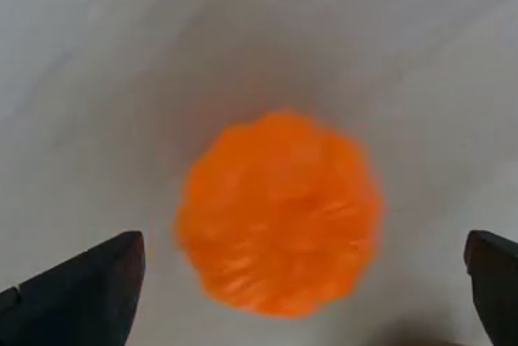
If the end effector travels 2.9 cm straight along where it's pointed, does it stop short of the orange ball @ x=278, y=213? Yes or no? No
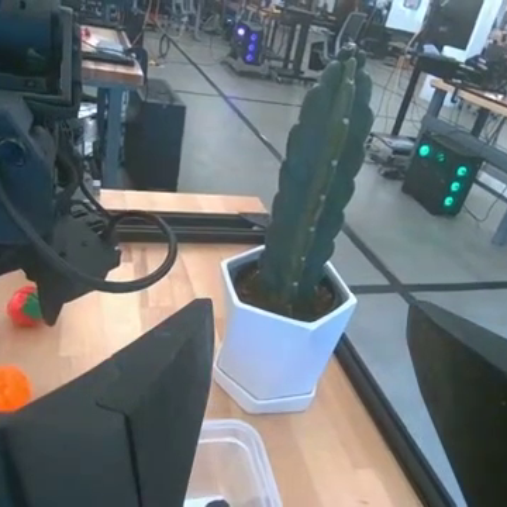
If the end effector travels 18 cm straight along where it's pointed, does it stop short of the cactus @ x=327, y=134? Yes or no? Yes
